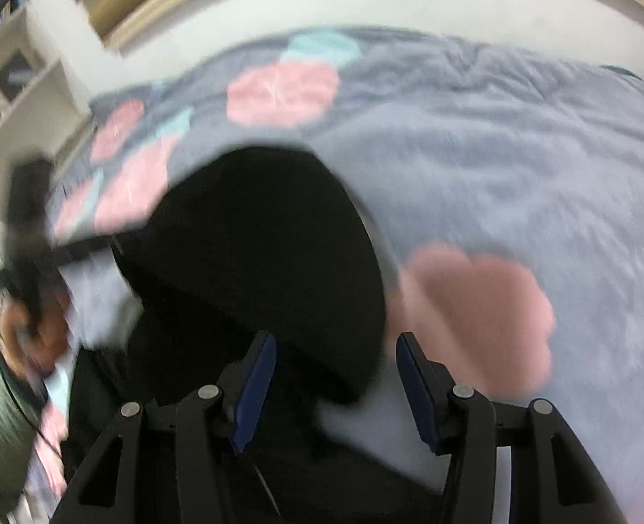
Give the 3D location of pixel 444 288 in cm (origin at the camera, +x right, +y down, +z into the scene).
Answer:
(9.8, 2.1, 21.1)

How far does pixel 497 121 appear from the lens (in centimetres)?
24.9

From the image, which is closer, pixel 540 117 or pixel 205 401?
pixel 205 401

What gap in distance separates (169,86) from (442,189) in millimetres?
697

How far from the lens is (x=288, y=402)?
0.636ft

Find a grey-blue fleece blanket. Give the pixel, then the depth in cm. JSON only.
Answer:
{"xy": [521, 180], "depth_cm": 22.0}

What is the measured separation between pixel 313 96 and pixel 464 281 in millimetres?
321

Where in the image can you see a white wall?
(384, 2)

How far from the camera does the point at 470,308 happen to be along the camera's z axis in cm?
19.7

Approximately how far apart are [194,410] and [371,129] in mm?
318

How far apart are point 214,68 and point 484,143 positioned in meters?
0.537

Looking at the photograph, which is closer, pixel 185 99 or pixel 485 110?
pixel 485 110

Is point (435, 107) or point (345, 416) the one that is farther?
point (435, 107)

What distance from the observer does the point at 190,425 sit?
6.1 cm

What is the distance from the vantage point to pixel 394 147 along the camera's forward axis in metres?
0.281

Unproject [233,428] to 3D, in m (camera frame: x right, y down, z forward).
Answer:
(-0.025, 0.046, 0.066)

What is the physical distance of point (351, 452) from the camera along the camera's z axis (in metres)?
0.173

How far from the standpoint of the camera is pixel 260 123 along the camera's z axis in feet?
1.202

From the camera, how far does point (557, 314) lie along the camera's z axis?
0.548 ft
